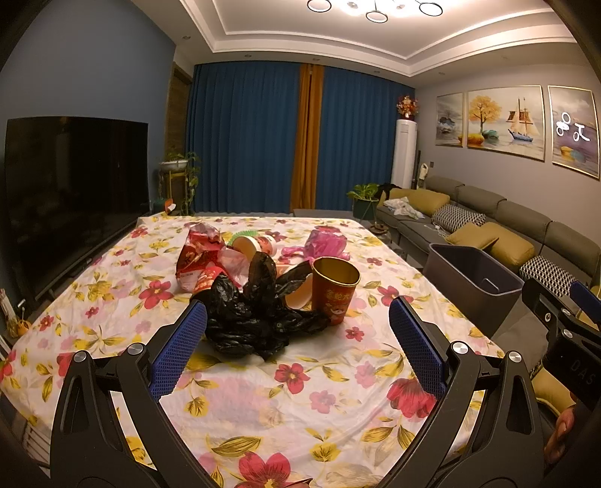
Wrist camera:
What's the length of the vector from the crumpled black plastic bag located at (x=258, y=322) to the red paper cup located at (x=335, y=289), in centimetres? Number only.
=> 10.4
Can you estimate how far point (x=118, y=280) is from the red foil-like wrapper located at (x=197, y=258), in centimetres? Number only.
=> 19.5
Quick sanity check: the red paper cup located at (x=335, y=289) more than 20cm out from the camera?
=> yes
